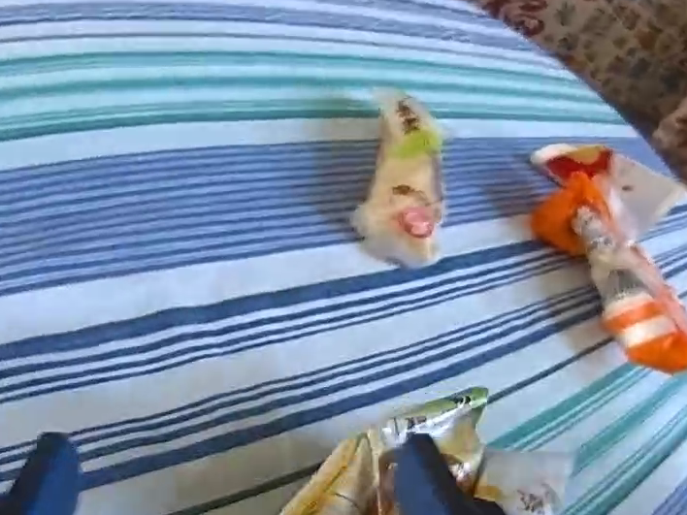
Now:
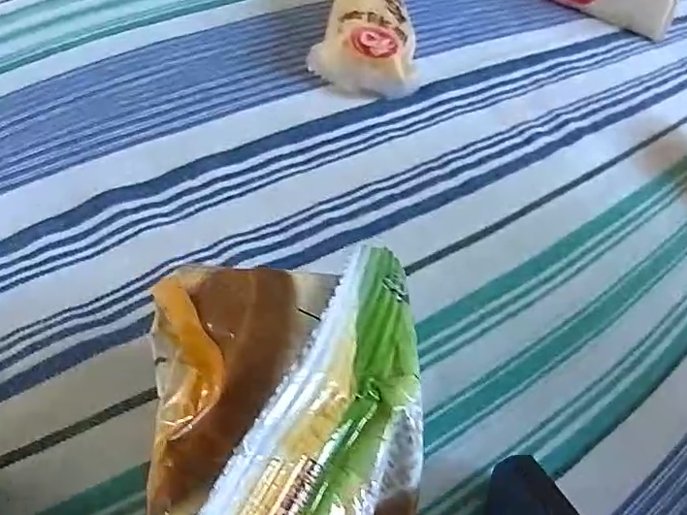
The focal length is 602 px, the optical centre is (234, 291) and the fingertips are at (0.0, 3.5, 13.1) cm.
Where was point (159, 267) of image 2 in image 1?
[211, 398]
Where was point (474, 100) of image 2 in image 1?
[475, 282]
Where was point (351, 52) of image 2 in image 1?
[395, 226]
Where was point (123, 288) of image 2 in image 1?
[180, 410]
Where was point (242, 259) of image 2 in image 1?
[276, 405]
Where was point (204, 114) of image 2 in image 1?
[257, 247]
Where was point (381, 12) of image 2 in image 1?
[427, 192]
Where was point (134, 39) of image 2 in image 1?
[198, 135]
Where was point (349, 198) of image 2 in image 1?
[365, 363]
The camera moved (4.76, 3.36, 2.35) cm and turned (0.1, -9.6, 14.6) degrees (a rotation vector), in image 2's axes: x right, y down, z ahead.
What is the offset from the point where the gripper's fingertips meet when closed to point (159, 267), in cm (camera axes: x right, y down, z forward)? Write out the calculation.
Same point in image 1: (211, 398)
Lens distortion: small
Without the rotation = (211, 398) rotated by (-0.1, 9.6, -14.6) degrees = (340, 390)
Disparity in x = 340 - 159 = 181 px
Pixels from centre = 340 - 234 = 106 px
Depth = (focal length · move right - pixels from centre · move ahead) / disparity = (602 · 4.76 - 106 · 2.35) / 181 = (2865.52 - 249.1) / 181 = 2616.42 / 181 = 14.5 cm
Right of the camera = (x - centre x) · depth / focal length = (159 - 234) · 14.5 / 602 = -1.8 cm
Down from the camera = (y - centre y) · depth / focal length = (267 - 291) · 14.5 / 602 = -0.6 cm
Offset = (right, down, depth) - fingertips = (-1.8, -0.6, 14.5) - (0.0, 3.5, 13.1) = (-1.8, -4.1, 1.4) cm
Between the fingers? no
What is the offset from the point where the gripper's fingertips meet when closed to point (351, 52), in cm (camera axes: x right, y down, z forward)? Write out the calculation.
Same point in image 1: (395, 226)
Lens distortion: large, but it has little effect on this depth
Without the rotation = (395, 226) rotated by (-0.1, 9.6, -14.6) degrees = (485, 169)
Disparity in x = 485 - 351 = 134 px
Pixels from centre = 485 - 234 = 251 px
Depth = (focal length · move right - pixels from centre · move ahead) / disparity = (602 · 4.76 - 251 · 2.35) / 134 = (2865.52 - 589.85) / 134 = 2275.67 / 134 = 17.0 cm
Right of the camera ≈ 3.5 cm
Down from the camera ≈ -7.2 cm
Offset = (right, down, depth) - fingertips = (3.5, -7.2, 17.0) - (0.0, 3.5, 13.1) = (3.5, -10.7, 3.9) cm
Between the fingers? no
